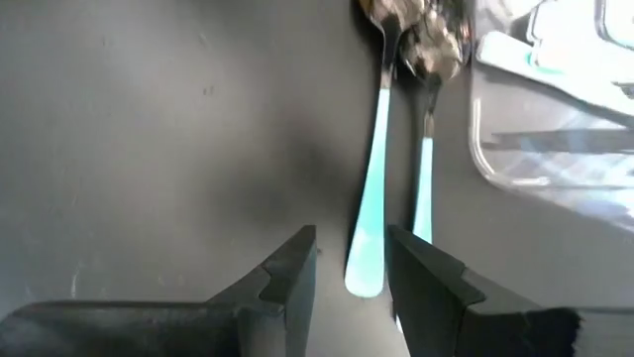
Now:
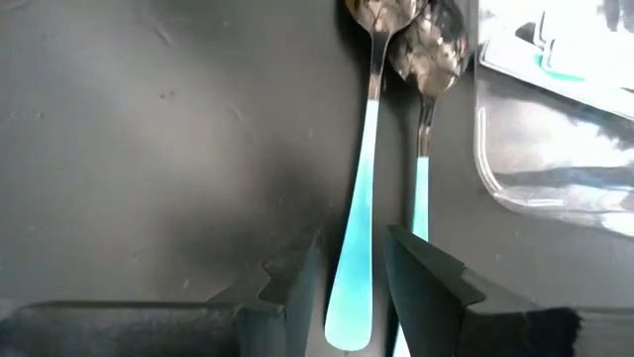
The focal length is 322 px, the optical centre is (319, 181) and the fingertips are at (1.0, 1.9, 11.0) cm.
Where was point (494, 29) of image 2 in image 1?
[490, 27]
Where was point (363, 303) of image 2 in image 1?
[376, 259]
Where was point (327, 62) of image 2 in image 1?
[345, 56]
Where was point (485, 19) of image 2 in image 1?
[483, 17]
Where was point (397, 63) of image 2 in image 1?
[406, 55]
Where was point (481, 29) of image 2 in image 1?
[479, 24]
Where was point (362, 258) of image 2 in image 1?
[376, 221]
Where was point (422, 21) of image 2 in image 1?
[429, 12]
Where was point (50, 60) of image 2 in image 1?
[109, 65]
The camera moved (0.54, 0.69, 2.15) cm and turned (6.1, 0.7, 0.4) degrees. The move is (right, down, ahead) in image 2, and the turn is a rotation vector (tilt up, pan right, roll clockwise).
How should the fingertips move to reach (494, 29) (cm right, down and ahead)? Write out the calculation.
Match in image 1: (490, 27)
Lens distortion: small
Corrected for the turn = (490, 27) rotated by (-6.1, -0.7, -0.4) degrees = (477, 67)
Shift in y = 67 - 29 = 38 px
Pixels from centre = 67 - 181 = -114 px
Depth = (focal length × move down - pixels from centre × move ahead) / shift = (322 × 0.69 - (-114) × 2.15) / 38 = (222.18 - (-245.1)) / 38 = 467.28 / 38 = 12.3 cm
Right of the camera = (x - centre x) × depth / focal length = (494 - 319) × 12.3 / 322 = 6.7 cm
Down from the camera = (y - centre y) × depth / focal length = (29 - 181) × 12.3 / 322 = -5.8 cm
From the fingertips = (right, down, depth) - fingertips = (6.7, -5.8, 12.3) - (1.0, 1.9, 11.0) = (5.7, -7.7, 1.3) cm
Between the fingers? no
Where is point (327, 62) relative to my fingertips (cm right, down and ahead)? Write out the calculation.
Match in image 1: (345, 56)
Lens distortion: small
Corrected for the turn = (345, 56) rotated by (-6.1, -0.7, -0.4) degrees = (339, 94)
Shift in y = 94 - 62 = 32 px
Pixels from centre = 94 - 181 = -87 px
Depth = (focal length × move down - pixels from centre × move ahead) / shift = (322 × 0.69 - (-87) × 2.15) / 32 = (222.18 - (-187.05)) / 32 = 409.23 / 32 = 12.8 cm
Right of the camera = (x - centre x) × depth / focal length = (327 - 319) × 12.8 / 322 = 0.3 cm
Down from the camera = (y - centre y) × depth / focal length = (62 - 181) × 12.8 / 322 = -4.7 cm
From the fingertips = (right, down, depth) - fingertips = (0.3, -4.7, 12.8) - (1.0, 1.9, 11.0) = (-0.7, -6.6, 1.8) cm
Between the fingers? no
